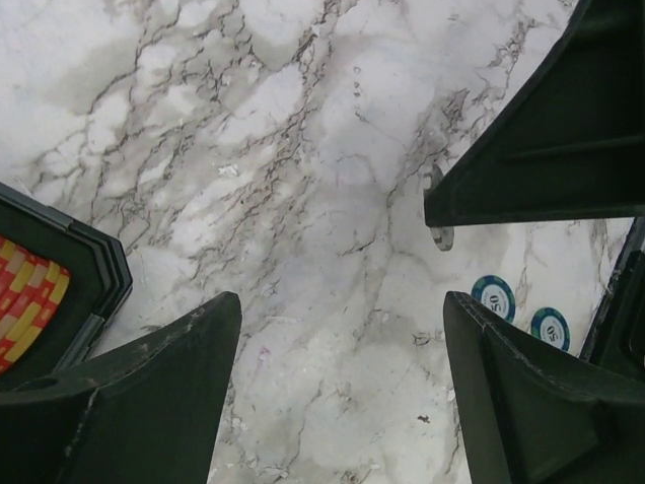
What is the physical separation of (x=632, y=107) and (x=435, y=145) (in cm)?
18.5

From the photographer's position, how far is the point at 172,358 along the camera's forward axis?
96 millimetres

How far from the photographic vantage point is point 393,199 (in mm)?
288

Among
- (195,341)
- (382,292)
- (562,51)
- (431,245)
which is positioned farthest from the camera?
(431,245)

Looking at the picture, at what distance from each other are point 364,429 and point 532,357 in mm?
178

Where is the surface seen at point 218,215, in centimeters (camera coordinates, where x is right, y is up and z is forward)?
(-5.4, 1.4, 23.9)

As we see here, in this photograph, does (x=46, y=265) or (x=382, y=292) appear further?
(x=382, y=292)

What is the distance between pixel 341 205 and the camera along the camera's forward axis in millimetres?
270

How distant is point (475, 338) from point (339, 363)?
149 millimetres

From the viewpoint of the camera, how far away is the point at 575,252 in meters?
0.352

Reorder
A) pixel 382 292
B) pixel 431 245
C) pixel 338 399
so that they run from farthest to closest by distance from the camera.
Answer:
pixel 431 245 → pixel 382 292 → pixel 338 399

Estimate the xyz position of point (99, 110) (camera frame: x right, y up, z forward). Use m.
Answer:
(-0.109, 0.065, 0.228)

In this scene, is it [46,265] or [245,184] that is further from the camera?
[245,184]

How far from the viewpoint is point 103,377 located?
0.081 m

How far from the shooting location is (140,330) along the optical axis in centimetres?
21.1

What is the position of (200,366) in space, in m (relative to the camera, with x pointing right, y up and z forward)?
(-0.030, -0.031, 0.112)

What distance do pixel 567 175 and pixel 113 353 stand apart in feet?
0.476

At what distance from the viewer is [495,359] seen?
90mm

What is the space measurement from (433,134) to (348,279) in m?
0.133

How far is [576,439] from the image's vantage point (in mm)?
57

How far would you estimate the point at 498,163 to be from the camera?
0.510 ft

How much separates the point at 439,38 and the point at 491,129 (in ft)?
0.752

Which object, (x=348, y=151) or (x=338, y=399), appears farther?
(x=348, y=151)
